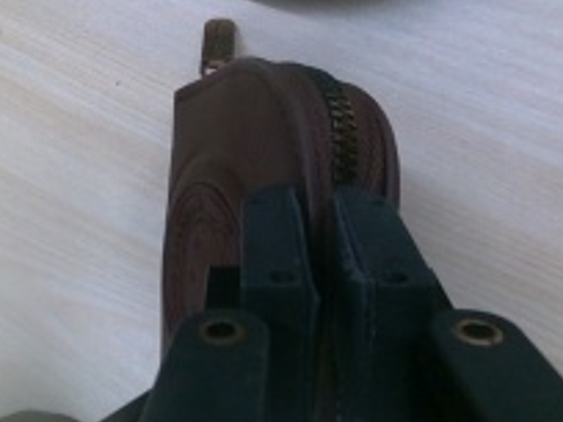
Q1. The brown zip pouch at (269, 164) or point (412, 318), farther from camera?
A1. The brown zip pouch at (269, 164).

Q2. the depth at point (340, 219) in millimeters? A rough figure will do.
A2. About 99 millimeters.

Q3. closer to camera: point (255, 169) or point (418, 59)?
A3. Point (255, 169).

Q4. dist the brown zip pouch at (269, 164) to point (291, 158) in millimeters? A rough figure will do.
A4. About 8 millimeters.

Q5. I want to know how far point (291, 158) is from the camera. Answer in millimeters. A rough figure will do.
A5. About 123 millimeters.

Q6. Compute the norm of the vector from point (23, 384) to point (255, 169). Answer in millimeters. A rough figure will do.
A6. About 144 millimeters.

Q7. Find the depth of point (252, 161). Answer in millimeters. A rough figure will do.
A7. About 135 millimeters.

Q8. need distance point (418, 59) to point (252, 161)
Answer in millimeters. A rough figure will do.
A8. About 77 millimeters.

